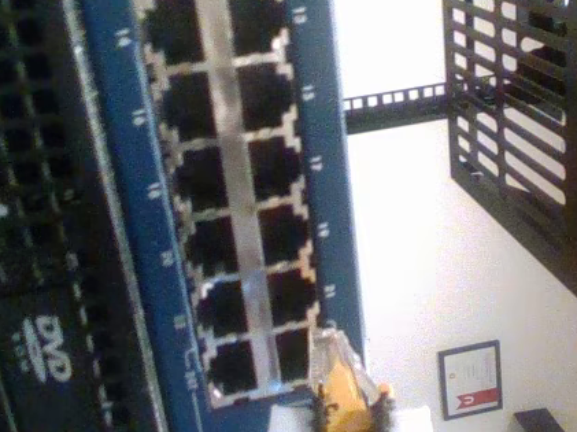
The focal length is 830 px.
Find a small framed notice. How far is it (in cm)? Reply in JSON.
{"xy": [469, 381], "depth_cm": 402.8}
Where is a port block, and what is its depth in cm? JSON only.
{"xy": [228, 192], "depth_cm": 15.7}
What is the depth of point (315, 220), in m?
0.164
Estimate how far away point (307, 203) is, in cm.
16.2
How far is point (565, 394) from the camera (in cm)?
418.1
